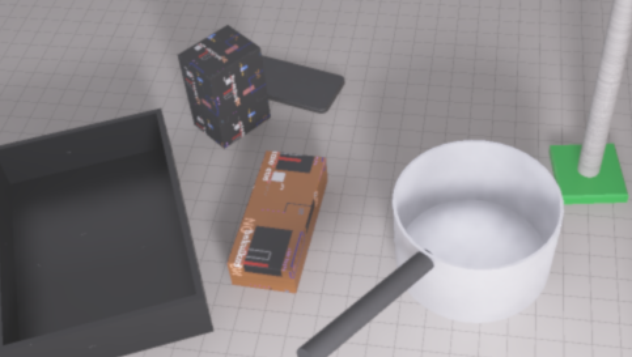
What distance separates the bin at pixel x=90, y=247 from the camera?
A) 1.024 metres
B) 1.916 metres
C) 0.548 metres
A
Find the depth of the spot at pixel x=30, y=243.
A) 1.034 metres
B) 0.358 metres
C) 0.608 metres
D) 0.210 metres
A
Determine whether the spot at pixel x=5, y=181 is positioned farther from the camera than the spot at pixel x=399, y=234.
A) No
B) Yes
B
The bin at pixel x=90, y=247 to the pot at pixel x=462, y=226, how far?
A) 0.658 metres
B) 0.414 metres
B
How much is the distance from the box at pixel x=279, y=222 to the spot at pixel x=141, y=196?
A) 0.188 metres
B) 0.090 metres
A
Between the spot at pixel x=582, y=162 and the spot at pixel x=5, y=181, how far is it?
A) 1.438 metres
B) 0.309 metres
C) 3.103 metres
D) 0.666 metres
D
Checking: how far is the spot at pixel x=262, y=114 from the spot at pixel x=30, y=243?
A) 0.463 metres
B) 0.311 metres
B
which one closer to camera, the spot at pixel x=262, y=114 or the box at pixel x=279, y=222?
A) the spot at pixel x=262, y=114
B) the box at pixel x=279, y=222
B
